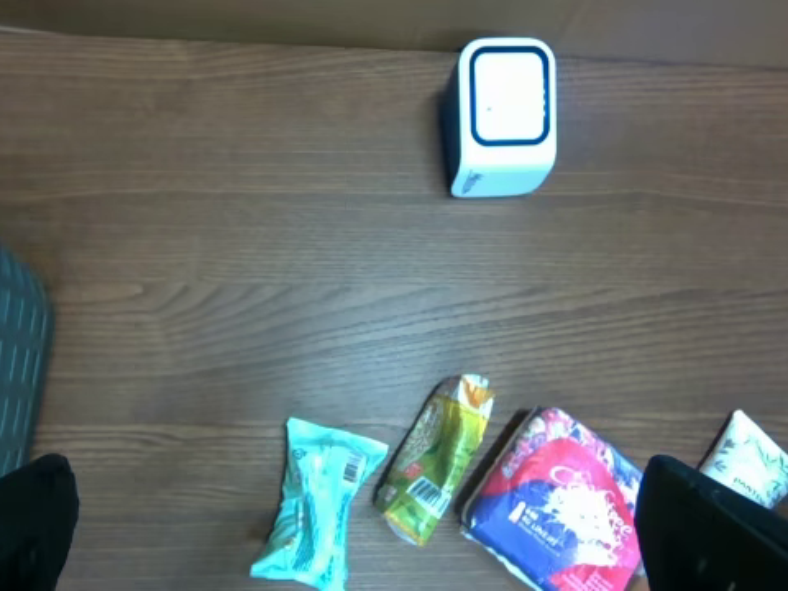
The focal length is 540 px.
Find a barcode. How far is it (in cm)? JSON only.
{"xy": [422, 491], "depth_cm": 40.4}
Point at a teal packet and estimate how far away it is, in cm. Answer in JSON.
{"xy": [335, 458], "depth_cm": 43.2}
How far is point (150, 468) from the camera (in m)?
0.45
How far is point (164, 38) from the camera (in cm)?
53.6
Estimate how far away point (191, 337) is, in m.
0.47
